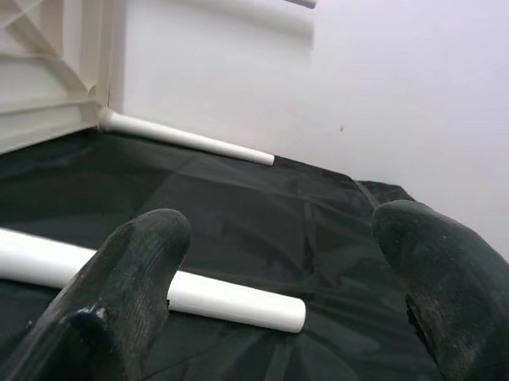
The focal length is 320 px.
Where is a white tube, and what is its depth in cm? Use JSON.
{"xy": [115, 122], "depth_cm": 67.8}
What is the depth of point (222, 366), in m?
0.225
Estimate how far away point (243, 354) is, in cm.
23.9
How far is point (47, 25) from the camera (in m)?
0.422
